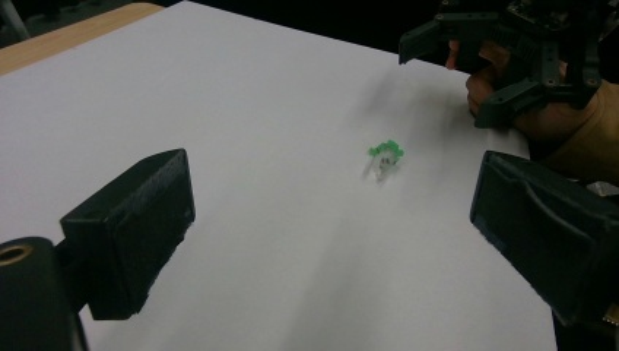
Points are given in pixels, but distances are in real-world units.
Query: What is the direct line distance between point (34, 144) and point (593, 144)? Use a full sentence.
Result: A straight line from point (34, 144) to point (593, 144) would be 0.486 m long.
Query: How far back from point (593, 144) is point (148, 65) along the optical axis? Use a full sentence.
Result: The depth of point (148, 65) minus the depth of point (593, 144) comes out to 0.059 m.
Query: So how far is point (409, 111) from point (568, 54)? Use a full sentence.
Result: The segment joining point (409, 111) and point (568, 54) has a length of 0.135 m.
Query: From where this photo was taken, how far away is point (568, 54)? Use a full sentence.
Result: Seen from the camera, point (568, 54) lies at a depth of 0.237 m.
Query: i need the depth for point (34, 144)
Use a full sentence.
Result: As far as I can tell, point (34, 144) is 0.250 m from the camera.
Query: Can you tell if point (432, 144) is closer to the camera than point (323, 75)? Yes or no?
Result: Yes
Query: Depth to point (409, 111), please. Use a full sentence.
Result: The camera is separated from point (409, 111) by 0.335 m.
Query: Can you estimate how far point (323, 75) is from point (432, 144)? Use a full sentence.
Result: Point (323, 75) lies at a distance from point (432, 144) of about 0.151 m.
